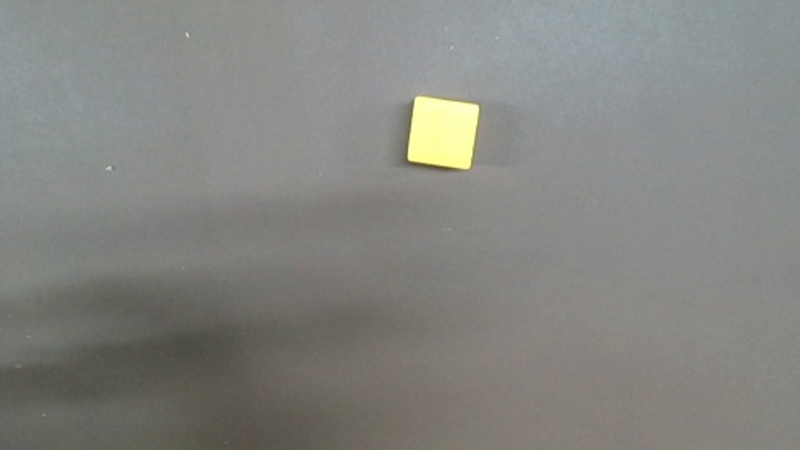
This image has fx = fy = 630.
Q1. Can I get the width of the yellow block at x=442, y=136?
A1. 5.0 centimetres

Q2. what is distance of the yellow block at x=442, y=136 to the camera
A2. 49.3 centimetres

